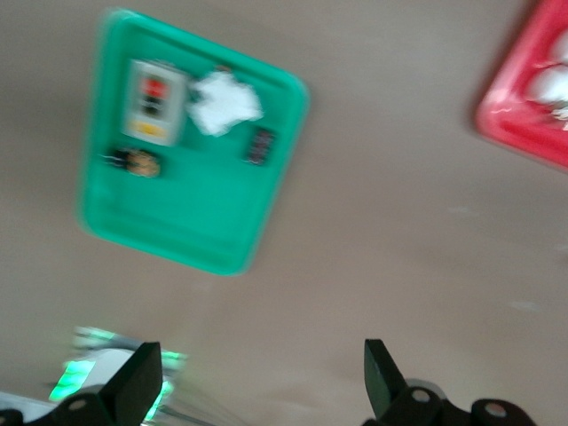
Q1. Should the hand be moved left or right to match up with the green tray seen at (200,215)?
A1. left

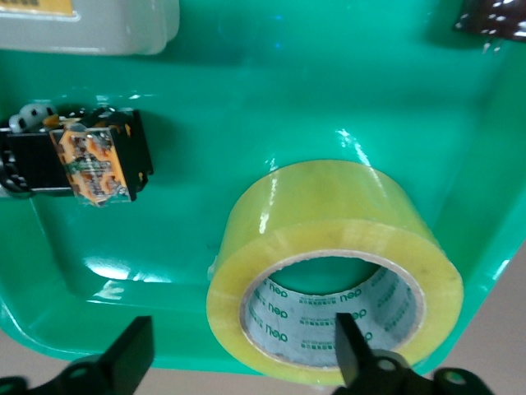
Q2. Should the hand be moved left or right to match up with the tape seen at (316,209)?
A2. right

